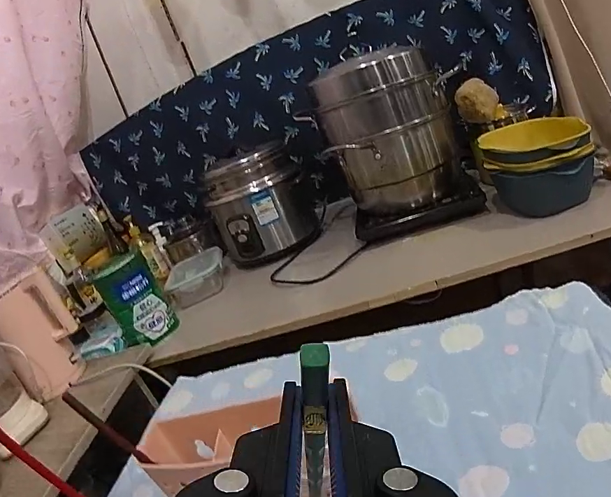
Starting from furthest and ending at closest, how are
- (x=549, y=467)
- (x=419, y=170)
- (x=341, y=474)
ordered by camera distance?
1. (x=419, y=170)
2. (x=549, y=467)
3. (x=341, y=474)

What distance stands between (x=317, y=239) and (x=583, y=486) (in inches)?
33.75

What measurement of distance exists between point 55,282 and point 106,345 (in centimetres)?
37.2

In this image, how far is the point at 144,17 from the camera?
1.22m

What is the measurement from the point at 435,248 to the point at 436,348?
0.904 feet

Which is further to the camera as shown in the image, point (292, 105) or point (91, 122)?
point (91, 122)

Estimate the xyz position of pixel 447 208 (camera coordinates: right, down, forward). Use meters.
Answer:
(0.285, -0.084, 0.841)

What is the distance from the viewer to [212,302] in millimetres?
967

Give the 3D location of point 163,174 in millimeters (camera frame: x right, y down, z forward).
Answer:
(-450, -241, 1322)

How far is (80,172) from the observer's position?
1304 millimetres

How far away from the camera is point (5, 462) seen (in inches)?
22.50

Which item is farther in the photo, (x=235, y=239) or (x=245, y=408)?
(x=235, y=239)

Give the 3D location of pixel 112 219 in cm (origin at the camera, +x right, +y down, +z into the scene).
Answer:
(-65.8, -10.9, 138.2)

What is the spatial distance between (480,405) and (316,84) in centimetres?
66.6

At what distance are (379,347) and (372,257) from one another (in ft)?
0.91

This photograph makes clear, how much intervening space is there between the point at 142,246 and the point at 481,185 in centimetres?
93.4

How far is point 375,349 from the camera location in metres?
0.60

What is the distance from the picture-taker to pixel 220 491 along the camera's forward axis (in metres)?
0.07

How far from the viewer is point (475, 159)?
0.99 metres

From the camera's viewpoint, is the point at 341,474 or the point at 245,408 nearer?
the point at 341,474

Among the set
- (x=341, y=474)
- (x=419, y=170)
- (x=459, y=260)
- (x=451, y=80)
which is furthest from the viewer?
(x=451, y=80)

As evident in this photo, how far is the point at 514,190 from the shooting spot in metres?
0.73

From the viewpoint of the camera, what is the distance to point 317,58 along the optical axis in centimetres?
110.7
